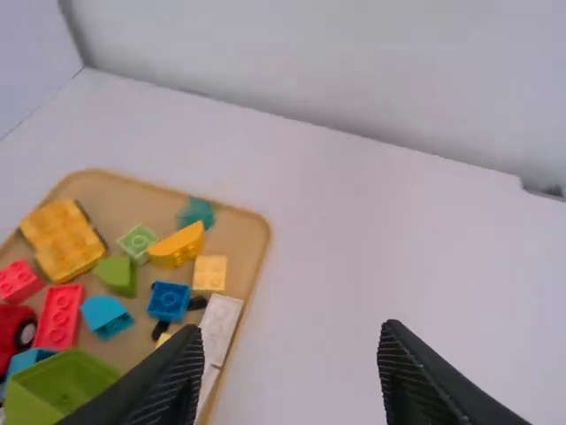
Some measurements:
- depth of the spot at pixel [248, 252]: 39.3 centimeters.
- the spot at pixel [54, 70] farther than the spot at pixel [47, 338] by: 21.0 centimeters.
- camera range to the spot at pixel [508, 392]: 33.2 centimeters.
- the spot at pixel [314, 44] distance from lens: 46.7 centimeters.
